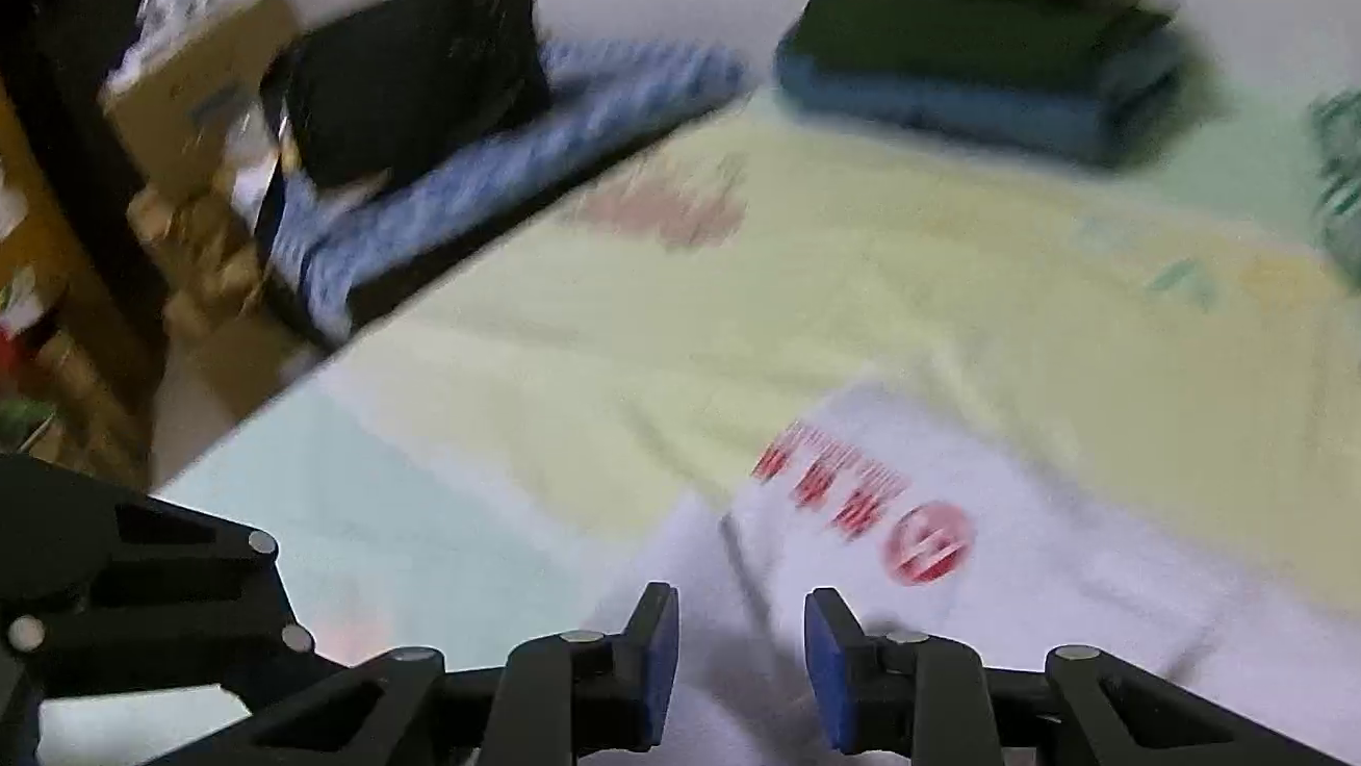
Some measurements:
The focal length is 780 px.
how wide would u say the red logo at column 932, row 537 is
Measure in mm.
23
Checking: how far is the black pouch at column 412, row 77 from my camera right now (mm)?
578
